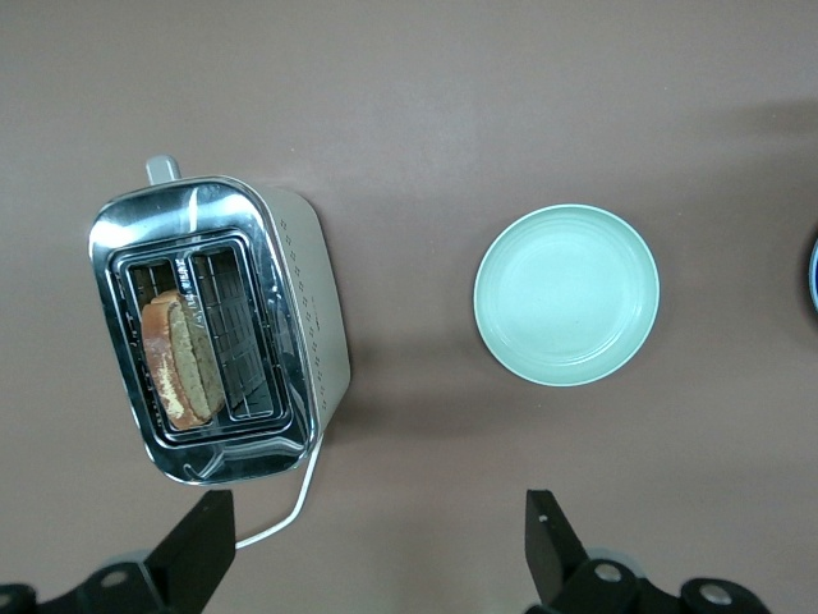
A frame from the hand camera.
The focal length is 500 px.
- Moving sideways, through which edge could the toaster leave the frame only after the longer trip: right or left?
- Right
- Viewed in portrait after an anticlockwise quarter-turn, does the toaster lie toward the top or bottom?
- Bottom
